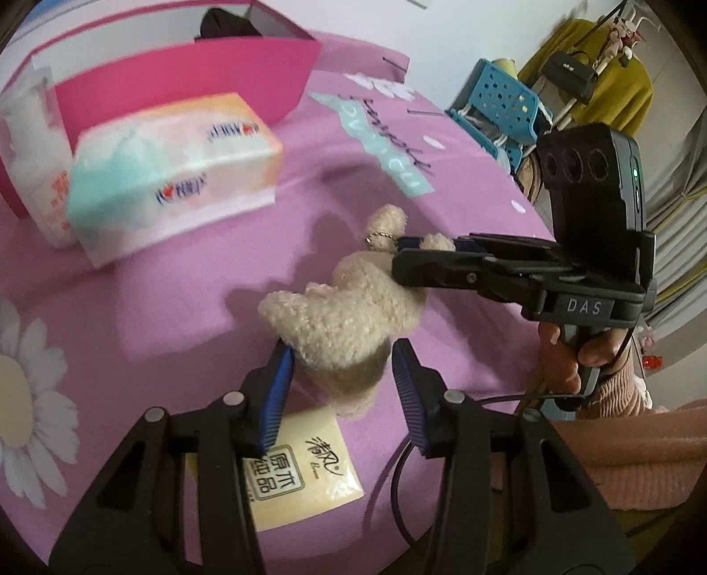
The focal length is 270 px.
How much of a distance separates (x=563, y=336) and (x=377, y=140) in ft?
0.859

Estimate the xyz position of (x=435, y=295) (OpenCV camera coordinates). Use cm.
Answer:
(6.3, 0.7, 20.5)

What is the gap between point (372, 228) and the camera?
0.510 ft

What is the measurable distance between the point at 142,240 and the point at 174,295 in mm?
37

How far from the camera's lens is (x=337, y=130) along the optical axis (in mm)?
251

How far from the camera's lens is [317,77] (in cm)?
30.0

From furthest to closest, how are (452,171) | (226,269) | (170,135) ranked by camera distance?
1. (452,171)
2. (226,269)
3. (170,135)

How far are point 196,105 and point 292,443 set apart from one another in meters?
0.197

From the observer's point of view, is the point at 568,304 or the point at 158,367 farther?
the point at 158,367

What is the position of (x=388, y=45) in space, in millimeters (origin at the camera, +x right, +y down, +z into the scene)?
(76, -482, 382)

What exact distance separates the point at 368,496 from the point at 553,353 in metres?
0.155

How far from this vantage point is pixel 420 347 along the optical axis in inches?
7.10

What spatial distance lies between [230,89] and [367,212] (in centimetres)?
15.0

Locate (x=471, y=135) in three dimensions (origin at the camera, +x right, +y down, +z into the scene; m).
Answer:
(0.372, -0.465, 0.691)

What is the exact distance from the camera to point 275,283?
6.22 inches

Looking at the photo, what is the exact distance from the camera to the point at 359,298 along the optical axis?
12.5 centimetres

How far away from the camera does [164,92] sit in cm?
11.4

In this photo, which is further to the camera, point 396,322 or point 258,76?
point 258,76

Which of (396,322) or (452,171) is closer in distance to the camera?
(396,322)

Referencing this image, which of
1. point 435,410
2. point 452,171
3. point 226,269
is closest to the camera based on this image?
point 435,410

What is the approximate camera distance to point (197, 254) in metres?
0.144

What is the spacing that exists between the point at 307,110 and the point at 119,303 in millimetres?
256

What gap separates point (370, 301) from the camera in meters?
0.128
